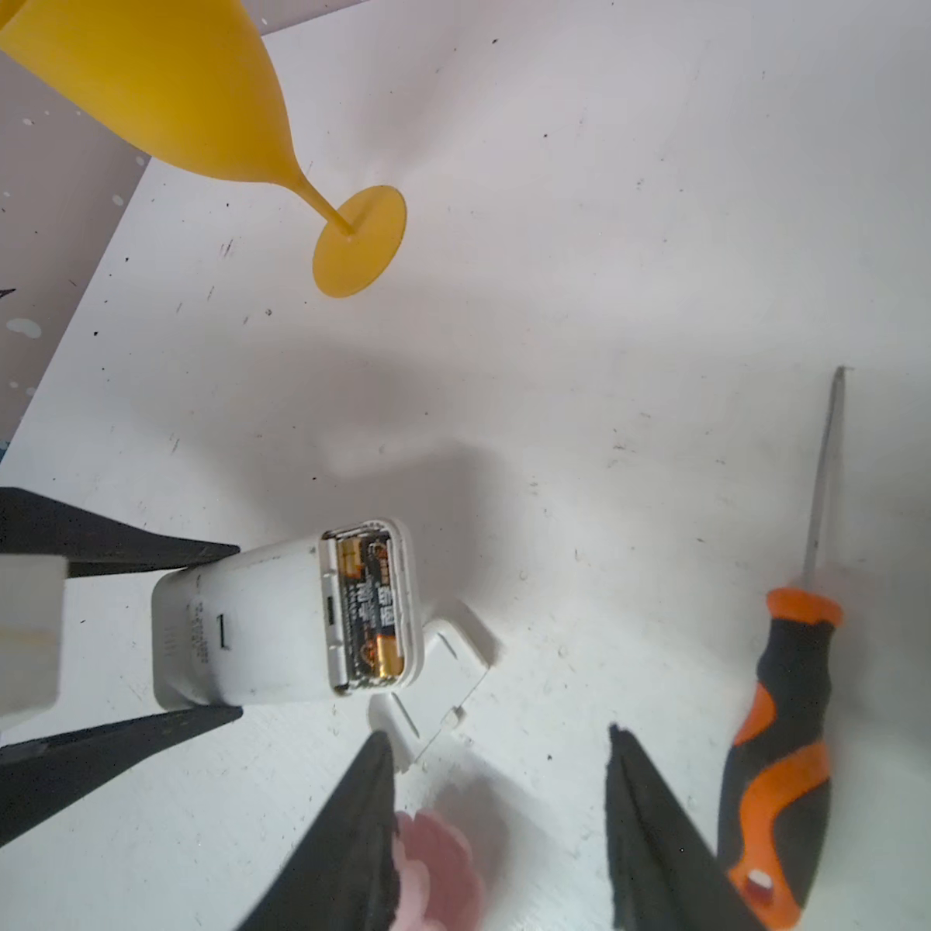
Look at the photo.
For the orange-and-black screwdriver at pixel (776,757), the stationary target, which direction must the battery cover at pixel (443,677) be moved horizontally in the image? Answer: right
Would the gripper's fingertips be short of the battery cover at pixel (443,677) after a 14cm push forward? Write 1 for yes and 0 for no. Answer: 0
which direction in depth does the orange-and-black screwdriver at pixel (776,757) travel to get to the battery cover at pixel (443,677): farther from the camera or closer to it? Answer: farther
